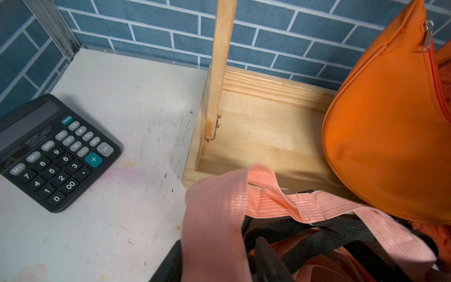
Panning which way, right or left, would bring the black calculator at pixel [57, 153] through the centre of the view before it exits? left
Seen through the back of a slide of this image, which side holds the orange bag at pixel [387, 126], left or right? left
